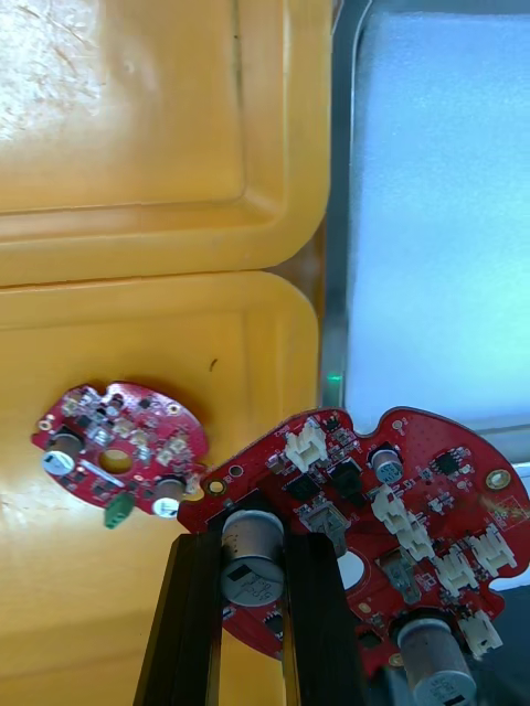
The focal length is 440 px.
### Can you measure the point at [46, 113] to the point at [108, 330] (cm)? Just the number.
10.0

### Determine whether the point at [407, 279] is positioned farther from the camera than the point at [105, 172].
Yes.

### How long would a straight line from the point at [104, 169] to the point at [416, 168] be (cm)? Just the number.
14.9

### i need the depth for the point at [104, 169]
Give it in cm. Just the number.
19.5

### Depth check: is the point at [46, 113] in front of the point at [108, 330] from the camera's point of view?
Yes.

